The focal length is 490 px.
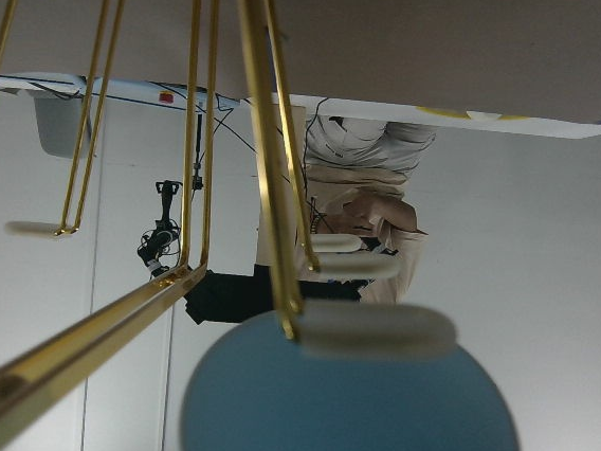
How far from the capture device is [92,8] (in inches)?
14.60

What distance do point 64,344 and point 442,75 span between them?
442mm

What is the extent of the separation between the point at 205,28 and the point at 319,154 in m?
1.17

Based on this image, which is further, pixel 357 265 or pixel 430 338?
pixel 357 265

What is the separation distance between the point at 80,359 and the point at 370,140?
1409 mm

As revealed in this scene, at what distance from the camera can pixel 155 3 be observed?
352 mm

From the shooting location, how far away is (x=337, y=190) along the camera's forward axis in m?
1.56

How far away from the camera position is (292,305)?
0.10 m

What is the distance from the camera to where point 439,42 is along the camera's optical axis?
15.08 inches

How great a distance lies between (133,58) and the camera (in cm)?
49.7

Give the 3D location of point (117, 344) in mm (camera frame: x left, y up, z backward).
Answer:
(44, -29, -118)

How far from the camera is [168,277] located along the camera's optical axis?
0.20 meters

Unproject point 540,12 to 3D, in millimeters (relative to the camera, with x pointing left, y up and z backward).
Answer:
(-152, 136, -314)

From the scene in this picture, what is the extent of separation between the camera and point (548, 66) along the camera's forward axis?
1.366 ft

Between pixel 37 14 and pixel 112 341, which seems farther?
pixel 37 14

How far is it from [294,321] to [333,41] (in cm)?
34.6

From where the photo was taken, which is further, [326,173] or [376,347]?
[326,173]

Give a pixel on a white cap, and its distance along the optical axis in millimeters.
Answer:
(378,331), 104 millimeters
